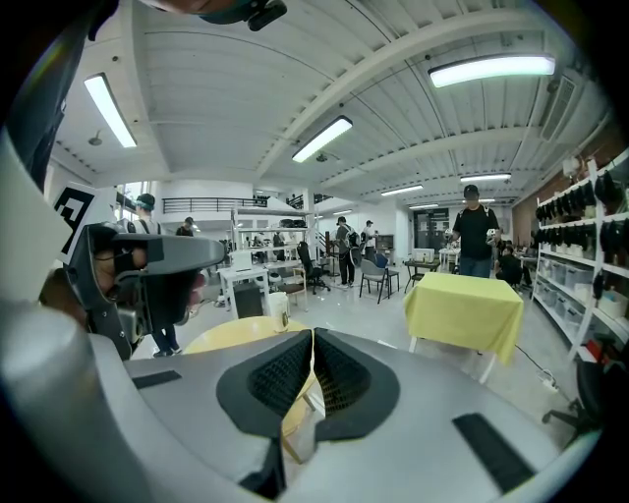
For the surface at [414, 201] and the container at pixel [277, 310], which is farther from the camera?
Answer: surface at [414, 201]
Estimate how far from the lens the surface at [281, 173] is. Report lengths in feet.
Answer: 11.2
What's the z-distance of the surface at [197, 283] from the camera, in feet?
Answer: 0.5
